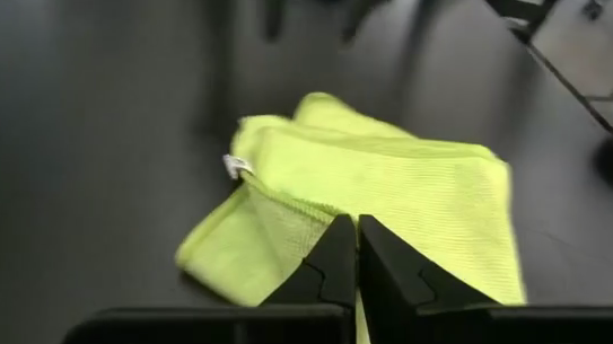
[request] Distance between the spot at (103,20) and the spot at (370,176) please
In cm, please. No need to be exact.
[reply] 24 cm
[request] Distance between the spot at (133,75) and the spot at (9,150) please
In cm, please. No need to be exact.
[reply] 9 cm
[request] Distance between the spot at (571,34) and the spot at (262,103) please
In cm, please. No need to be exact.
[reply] 330 cm
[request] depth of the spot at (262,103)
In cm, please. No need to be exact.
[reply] 25 cm
